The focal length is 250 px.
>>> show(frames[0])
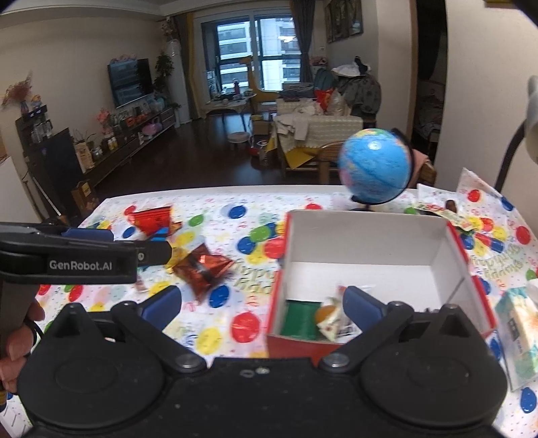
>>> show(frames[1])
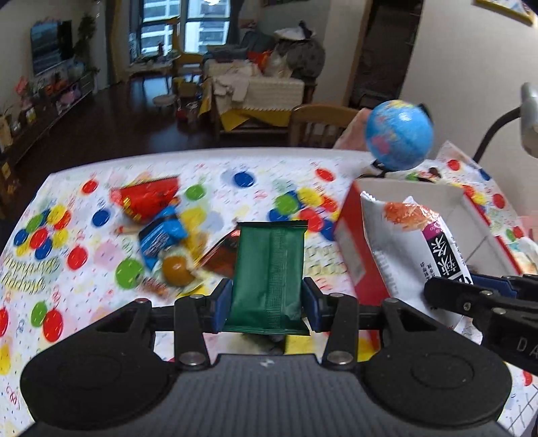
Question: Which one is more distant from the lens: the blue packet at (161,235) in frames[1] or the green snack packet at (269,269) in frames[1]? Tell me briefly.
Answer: The blue packet is more distant.

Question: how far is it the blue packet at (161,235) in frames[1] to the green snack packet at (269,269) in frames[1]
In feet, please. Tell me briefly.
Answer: 0.6 ft

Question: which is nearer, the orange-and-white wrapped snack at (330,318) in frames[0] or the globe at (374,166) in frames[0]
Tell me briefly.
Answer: Looks like the orange-and-white wrapped snack.

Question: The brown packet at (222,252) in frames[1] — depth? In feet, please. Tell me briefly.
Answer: Its depth is about 1.0 ft.

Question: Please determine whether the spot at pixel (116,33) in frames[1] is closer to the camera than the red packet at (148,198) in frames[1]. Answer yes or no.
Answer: No.

